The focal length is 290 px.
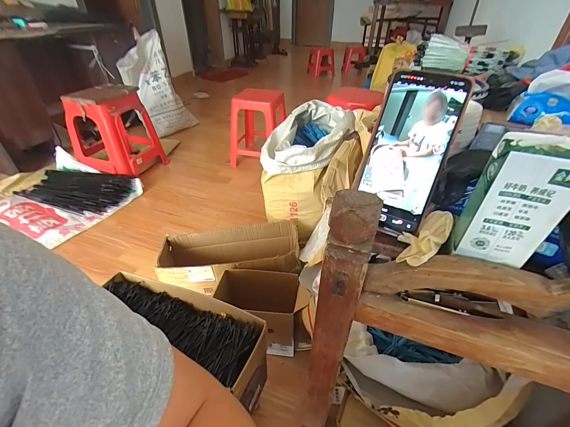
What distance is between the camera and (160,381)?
0.660 ft

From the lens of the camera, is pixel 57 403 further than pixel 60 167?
No

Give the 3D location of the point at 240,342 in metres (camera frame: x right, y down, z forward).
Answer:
(-0.082, 0.241, 0.532)

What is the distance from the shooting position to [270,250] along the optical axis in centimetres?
119.3

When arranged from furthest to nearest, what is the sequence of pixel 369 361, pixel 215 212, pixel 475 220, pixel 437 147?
pixel 215 212 > pixel 369 361 > pixel 437 147 > pixel 475 220

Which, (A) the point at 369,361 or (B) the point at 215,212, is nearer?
(A) the point at 369,361

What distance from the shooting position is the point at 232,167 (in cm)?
209.0

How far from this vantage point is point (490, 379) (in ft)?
1.512

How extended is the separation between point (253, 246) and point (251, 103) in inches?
44.21

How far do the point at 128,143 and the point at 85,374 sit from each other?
2.451 m

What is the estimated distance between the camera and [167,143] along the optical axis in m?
2.543

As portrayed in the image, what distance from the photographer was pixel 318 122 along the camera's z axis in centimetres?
131.3

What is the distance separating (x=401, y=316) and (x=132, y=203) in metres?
1.769

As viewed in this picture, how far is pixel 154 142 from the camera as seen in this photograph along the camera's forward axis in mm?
2270

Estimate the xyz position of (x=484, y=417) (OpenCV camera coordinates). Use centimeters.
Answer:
(27.2, 27.9, 39.2)

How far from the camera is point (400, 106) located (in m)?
0.307

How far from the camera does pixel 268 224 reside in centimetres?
110.9

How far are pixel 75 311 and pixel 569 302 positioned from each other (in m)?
0.365

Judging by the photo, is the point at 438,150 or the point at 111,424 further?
the point at 438,150

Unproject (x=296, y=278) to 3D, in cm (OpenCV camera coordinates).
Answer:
(3.5, 20.5, 90.2)

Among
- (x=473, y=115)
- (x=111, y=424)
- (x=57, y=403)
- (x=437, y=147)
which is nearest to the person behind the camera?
(x=57, y=403)

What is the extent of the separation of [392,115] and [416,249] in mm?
144

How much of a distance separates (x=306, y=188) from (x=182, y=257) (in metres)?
0.586
